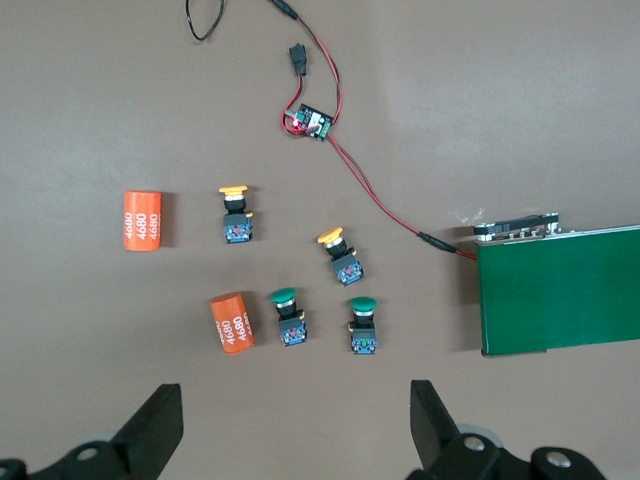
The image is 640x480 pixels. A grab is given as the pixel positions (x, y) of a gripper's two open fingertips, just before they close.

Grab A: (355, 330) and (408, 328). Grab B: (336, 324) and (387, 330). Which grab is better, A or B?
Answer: B

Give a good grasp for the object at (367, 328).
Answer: [[341, 323], [379, 323]]

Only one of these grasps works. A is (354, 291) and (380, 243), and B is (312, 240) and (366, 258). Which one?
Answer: B

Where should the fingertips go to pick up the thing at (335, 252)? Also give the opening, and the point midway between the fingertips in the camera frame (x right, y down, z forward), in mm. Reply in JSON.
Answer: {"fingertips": [[324, 264], [360, 244]], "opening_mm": 59, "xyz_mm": [28, 14, 560]}

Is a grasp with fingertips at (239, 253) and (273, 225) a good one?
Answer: No

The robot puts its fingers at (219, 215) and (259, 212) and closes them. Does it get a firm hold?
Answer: Yes

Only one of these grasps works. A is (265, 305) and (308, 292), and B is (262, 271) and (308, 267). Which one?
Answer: A

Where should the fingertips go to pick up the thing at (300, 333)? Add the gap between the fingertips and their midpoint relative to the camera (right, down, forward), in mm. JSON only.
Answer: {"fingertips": [[273, 318], [309, 310]], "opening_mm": 56, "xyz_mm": [-47, 104, 574]}

